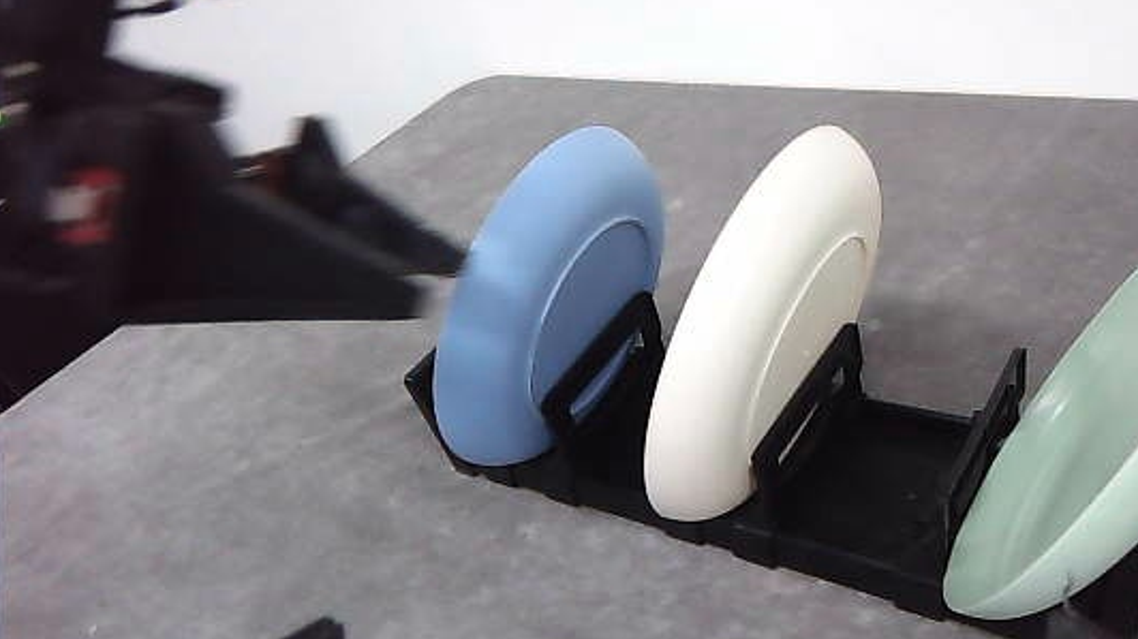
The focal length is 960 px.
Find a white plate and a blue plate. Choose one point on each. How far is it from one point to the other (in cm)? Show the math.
White plate: at (786, 274), depth ≈ 40.0 cm
Blue plate: at (565, 248), depth ≈ 47.8 cm
Gap across the image ≈ 10.5 cm
Depth gap = 47.8 - 40.0 = 7.8 cm
Distance = √(gap across the image² + depth gap²) = √(10.5² + 7.8²) = 13.1 cm
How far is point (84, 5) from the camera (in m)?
0.321
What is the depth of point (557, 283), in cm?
48.2
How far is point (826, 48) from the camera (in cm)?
84.8
